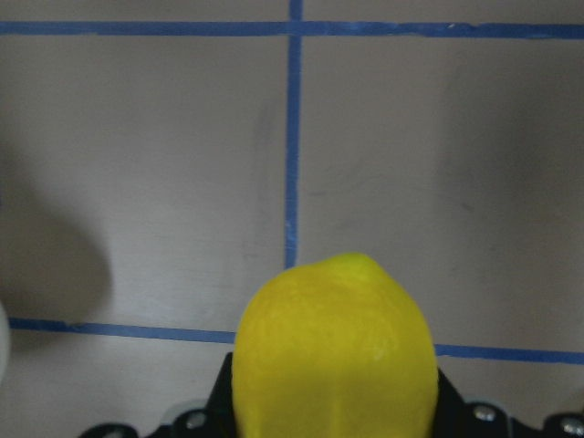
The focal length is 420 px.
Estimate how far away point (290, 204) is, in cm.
32.5
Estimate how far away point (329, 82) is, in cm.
30.9
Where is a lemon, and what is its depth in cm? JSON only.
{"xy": [335, 358], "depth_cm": 11.7}
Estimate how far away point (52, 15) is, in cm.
31.8
